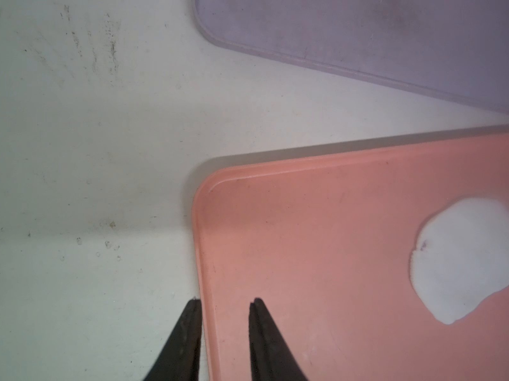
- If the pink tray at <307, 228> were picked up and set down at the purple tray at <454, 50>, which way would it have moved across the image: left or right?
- right
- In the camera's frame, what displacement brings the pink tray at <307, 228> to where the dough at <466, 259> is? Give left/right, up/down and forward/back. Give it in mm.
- 153 mm to the right, 30 mm down and 9 mm forward
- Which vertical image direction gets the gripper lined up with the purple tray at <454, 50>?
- up
